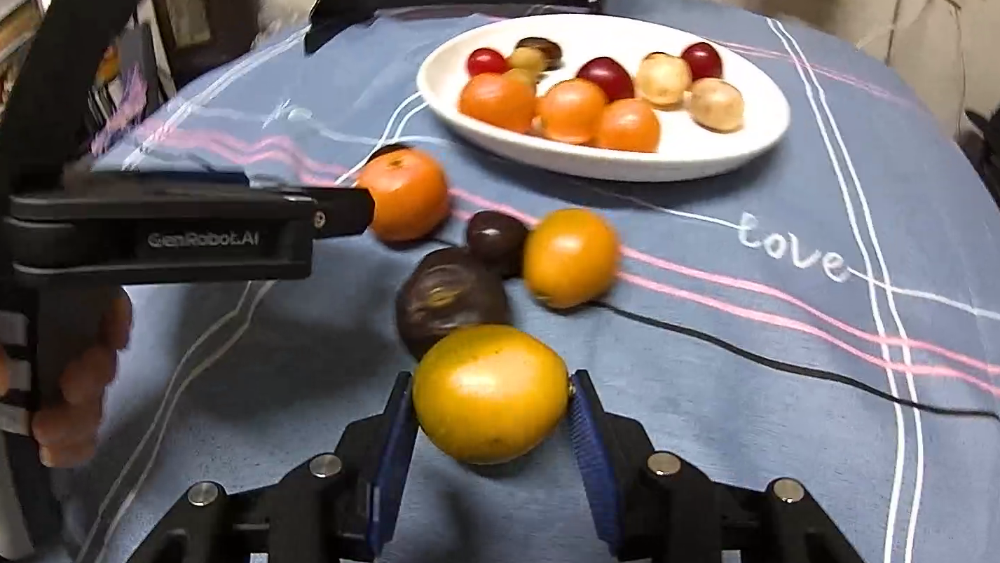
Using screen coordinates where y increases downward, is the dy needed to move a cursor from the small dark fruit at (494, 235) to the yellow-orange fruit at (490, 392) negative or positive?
positive
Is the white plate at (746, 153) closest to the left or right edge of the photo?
right
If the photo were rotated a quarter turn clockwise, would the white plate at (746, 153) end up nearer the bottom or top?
bottom
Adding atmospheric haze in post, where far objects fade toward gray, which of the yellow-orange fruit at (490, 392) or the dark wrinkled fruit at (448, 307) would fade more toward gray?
the dark wrinkled fruit
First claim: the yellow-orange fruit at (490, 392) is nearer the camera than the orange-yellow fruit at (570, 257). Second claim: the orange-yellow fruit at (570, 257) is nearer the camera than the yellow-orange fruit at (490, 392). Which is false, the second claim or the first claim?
the second claim
